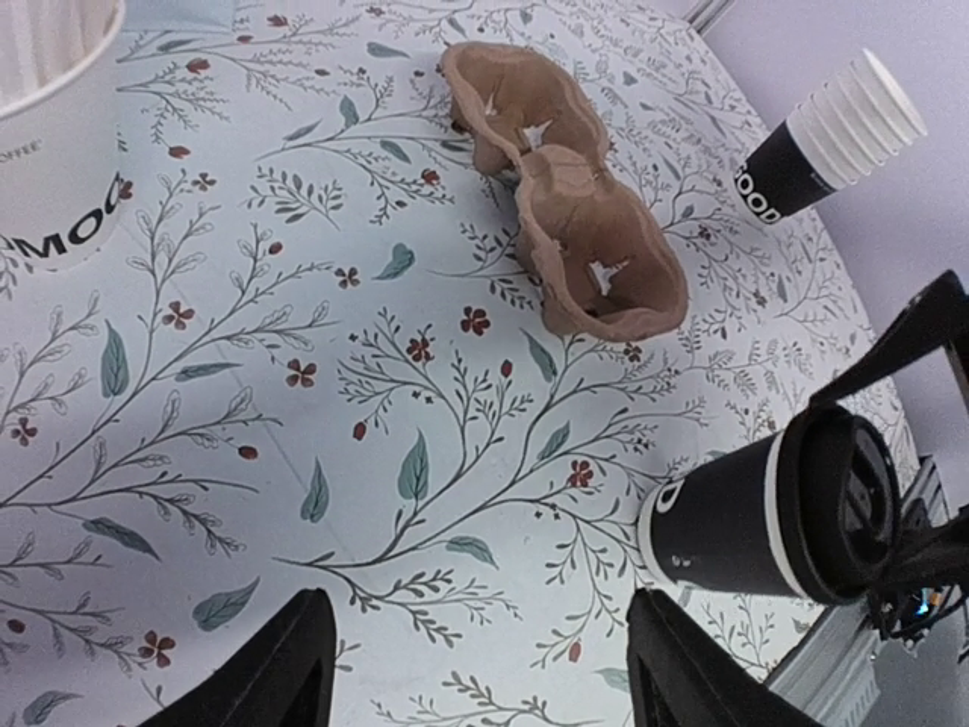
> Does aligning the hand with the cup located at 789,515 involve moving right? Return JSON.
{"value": true}
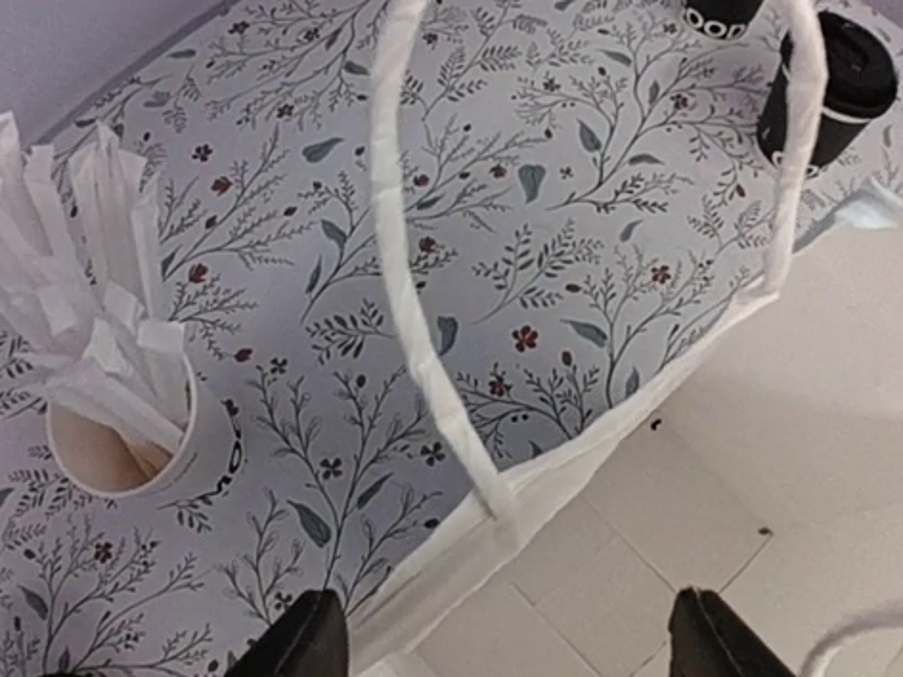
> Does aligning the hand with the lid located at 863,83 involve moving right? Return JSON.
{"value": true}
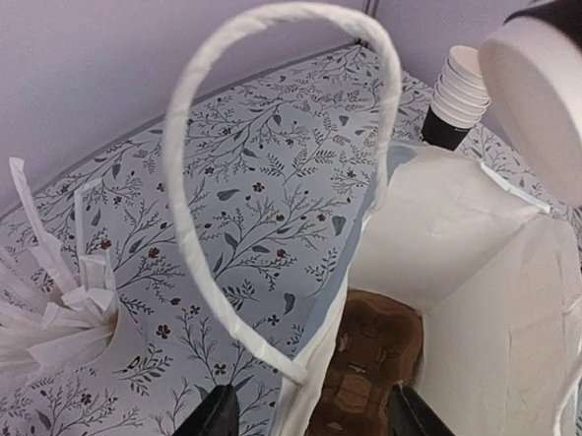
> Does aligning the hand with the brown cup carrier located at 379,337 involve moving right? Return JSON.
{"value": true}
